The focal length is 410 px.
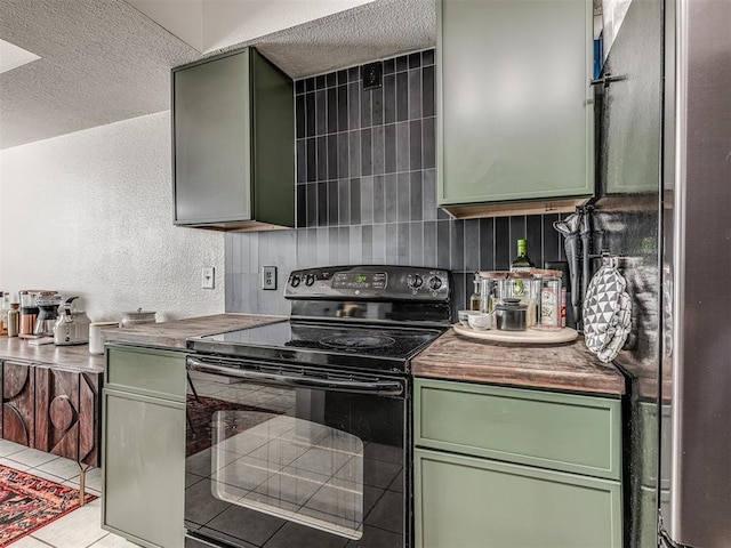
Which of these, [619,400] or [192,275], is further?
[192,275]

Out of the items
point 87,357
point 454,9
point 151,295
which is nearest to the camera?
point 454,9

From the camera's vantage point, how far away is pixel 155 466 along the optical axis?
1.58m

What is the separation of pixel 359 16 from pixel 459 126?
2.07 ft

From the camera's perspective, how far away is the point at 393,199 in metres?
1.91

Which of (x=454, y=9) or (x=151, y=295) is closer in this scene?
(x=454, y=9)

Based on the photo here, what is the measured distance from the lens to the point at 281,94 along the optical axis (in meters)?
2.04

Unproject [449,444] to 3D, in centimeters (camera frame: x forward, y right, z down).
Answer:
(108, 22, 45)

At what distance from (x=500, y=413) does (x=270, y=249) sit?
1.52 meters

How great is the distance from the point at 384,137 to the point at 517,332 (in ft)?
3.67

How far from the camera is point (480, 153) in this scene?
1.40m

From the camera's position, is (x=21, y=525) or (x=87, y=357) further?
(x=87, y=357)

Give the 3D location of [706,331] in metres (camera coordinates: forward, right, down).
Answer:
(0.57, 0.48, 0.08)

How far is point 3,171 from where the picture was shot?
3393 millimetres

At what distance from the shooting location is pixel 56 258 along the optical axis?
121 inches

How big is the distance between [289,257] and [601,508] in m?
1.65

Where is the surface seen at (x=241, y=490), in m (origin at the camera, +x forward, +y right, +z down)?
(1.37, -0.42, 0.73)

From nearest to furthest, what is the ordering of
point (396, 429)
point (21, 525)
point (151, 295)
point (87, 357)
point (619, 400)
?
point (619, 400), point (396, 429), point (21, 525), point (87, 357), point (151, 295)

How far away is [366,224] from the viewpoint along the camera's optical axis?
6.43 ft

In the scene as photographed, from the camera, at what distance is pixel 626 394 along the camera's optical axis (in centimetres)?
92

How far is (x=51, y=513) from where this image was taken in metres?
1.92

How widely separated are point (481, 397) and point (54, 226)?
11.2ft

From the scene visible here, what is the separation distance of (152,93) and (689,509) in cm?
276
